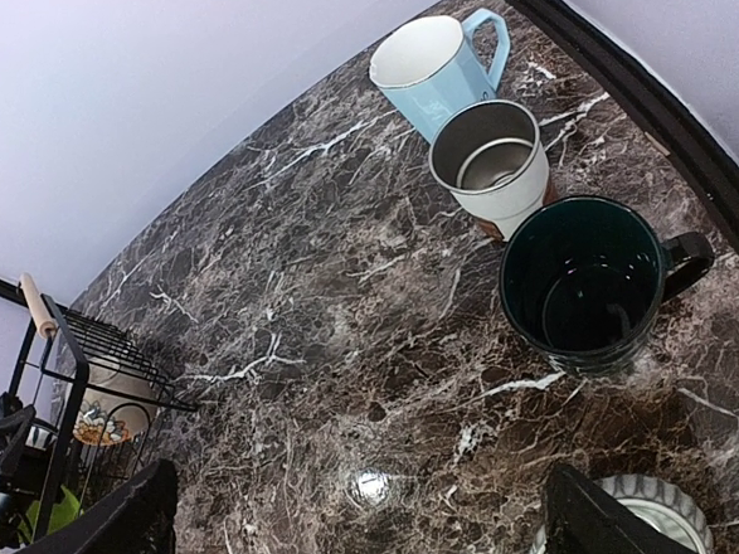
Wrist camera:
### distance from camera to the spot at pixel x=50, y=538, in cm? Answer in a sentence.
The spot at pixel x=50, y=538 sits 5.2 cm from the camera.

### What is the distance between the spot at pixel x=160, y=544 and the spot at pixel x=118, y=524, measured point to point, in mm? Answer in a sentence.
Between the spot at pixel x=160, y=544 and the spot at pixel x=118, y=524, the distance is 21 mm.

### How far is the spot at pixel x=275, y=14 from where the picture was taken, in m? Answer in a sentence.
The distance from the camera to the spot at pixel x=275, y=14 is 0.500 m.

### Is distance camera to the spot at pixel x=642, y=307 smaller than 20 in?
yes

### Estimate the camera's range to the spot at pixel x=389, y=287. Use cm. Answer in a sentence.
The spot at pixel x=389, y=287 has a depth from the camera of 36.7 cm.

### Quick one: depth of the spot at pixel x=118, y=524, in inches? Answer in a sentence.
The camera is separated from the spot at pixel x=118, y=524 by 2.5 in.

